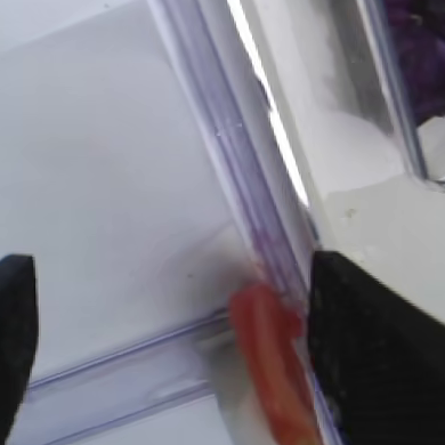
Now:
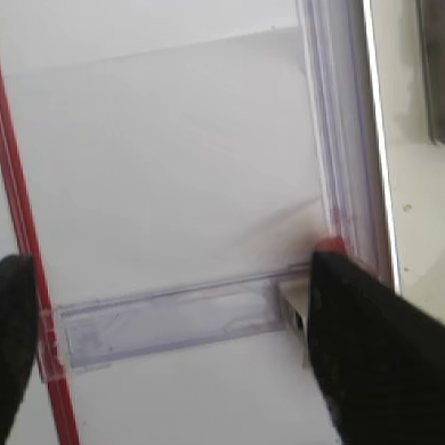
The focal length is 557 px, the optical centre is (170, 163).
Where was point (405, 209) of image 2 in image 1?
[349, 214]
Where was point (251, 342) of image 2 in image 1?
[182, 405]
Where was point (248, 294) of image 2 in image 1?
[169, 357]
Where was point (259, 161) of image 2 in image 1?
[136, 192]
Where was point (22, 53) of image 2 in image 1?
out of view
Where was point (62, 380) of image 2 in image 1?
out of view
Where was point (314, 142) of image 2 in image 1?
[204, 152]
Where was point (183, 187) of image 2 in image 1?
[43, 245]
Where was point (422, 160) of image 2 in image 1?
[359, 147]
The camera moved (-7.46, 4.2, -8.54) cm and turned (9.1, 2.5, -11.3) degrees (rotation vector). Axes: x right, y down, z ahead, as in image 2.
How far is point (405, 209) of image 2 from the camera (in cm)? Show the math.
In image 1: (349, 214)
Lens distortion: small
With the camera's turn undone = (349, 214) rotated by (-9.1, -2.5, 11.3) degrees = (306, 336)
Disparity in y = 336 - 209 = 127 px
Pixels from centre = 336 - 163 = 173 px
Depth = (focal length * move down - pixels from centre * move ahead) / disparity = (557 * 4.2 - 173 * (-8.54)) / 127 = (2339.4 - (-1477.42)) / 127 = 3816.82 / 127 = 30.1 cm
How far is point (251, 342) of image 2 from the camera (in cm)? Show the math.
In image 1: (182, 405)
Lens distortion: small
With the camera's turn undone = (182, 405) rotated by (-9.1, -2.5, 11.3) degrees = (97, 514)
Disparity in y = 514 - 342 = 172 px
Pixels from centre = 514 - 163 = 351 px
Depth = (focal length * move down - pixels from centre * move ahead) / disparity = (557 * 4.2 - 351 * (-8.54)) / 172 = (2339.4 - (-2997.54)) / 172 = 5336.94 / 172 = 31.0 cm
